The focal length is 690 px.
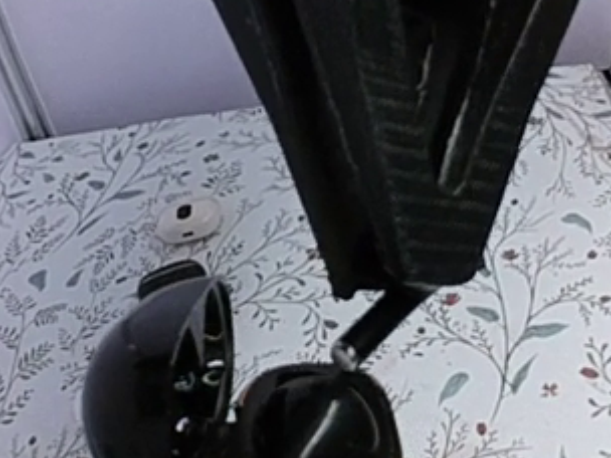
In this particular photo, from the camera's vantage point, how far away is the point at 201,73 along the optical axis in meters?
0.78

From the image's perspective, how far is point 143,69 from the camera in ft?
2.60

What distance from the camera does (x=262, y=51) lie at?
0.12m

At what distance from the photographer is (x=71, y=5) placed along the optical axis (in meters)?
0.76

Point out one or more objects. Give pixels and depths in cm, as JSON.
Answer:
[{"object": "white oval pebble", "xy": [191, 219], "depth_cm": 55.1}, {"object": "charging case", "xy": [310, 456], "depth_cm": 7.5}]

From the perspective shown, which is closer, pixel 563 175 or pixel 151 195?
pixel 563 175

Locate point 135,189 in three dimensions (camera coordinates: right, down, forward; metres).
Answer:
(-0.166, -0.037, 0.658)

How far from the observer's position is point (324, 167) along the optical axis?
4.63 inches

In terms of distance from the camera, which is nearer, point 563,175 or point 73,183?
point 563,175

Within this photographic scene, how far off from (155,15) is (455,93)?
69.2 cm

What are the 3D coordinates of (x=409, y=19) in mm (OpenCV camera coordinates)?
(21, -42, 133)

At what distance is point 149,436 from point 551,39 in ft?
0.31

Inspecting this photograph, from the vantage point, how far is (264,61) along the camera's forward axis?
121 mm

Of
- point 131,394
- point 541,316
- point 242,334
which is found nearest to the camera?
point 131,394

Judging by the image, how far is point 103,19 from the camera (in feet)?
2.49

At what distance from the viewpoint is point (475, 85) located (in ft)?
0.39

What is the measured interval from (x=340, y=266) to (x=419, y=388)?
29.1cm

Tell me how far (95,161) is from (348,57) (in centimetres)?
67.8
